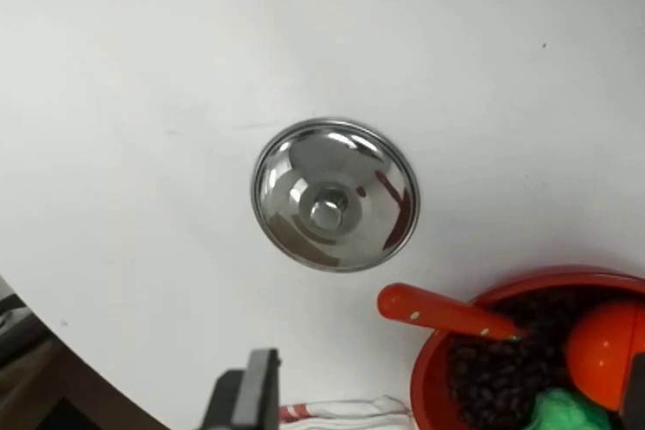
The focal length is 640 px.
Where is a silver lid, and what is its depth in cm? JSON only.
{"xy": [335, 185], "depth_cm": 33.5}
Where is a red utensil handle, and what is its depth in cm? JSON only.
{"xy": [408, 305], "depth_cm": 25.7}
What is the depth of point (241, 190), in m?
0.35
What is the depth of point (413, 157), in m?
0.32
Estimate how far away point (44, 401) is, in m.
0.59
